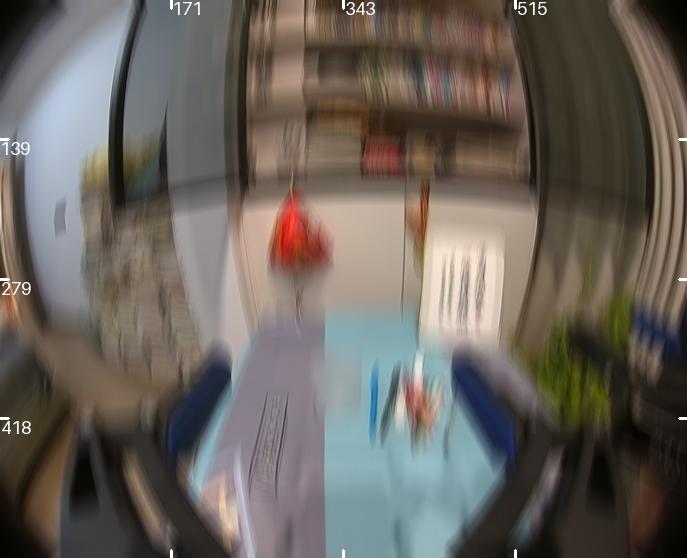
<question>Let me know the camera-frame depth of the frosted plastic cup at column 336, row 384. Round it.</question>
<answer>34 cm</answer>
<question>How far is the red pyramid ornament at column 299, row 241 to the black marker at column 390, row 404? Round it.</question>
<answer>47 cm</answer>
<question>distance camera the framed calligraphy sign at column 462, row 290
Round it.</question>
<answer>54 cm</answer>
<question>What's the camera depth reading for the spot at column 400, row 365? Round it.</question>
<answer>49 cm</answer>
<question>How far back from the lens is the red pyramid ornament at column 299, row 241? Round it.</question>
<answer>69 cm</answer>
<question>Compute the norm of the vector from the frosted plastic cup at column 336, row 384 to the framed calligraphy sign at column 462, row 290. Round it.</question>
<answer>35 cm</answer>
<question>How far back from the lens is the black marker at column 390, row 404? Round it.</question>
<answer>39 cm</answer>
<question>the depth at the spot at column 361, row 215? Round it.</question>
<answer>79 cm</answer>
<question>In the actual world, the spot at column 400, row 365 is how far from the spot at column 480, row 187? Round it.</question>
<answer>66 cm</answer>
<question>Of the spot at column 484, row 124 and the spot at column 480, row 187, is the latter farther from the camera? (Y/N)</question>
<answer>N</answer>
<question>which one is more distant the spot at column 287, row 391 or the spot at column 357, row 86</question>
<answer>the spot at column 357, row 86</answer>
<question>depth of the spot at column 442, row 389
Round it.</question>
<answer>41 cm</answer>
